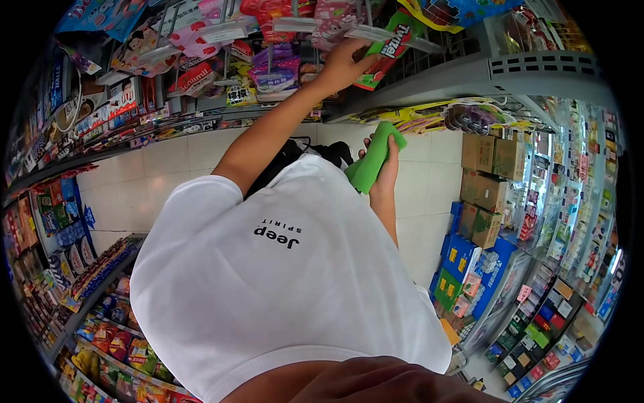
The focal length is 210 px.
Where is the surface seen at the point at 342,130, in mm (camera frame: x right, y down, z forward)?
(171, -490, 1311)

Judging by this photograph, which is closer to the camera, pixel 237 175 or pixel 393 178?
pixel 237 175

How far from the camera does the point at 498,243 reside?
1401 mm

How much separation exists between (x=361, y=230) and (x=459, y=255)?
6.288 feet

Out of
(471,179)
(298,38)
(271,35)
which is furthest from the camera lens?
(471,179)

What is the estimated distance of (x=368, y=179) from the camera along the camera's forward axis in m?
0.41

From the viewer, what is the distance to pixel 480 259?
1.41 m

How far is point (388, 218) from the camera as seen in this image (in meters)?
0.44

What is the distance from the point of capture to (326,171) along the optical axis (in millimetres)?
411

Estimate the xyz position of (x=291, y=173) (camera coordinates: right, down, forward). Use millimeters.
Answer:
(-50, -61, 406)

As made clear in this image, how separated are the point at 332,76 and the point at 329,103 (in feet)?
1.70

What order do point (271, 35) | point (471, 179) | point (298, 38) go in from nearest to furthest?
point (271, 35) < point (298, 38) < point (471, 179)

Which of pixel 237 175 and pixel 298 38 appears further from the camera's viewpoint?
pixel 298 38

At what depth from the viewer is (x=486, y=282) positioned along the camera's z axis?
1.39 m

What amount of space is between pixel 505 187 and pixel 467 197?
16.33 inches

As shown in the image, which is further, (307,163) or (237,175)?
(307,163)

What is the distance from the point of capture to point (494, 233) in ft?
4.26

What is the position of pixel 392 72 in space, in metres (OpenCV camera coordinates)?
(0.189, -0.328, 0.412)

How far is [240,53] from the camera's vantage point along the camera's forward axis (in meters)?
0.44

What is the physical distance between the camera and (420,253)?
183.4 cm

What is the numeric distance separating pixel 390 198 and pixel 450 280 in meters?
1.91

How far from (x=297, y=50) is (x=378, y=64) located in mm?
336

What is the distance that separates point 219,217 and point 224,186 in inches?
2.93
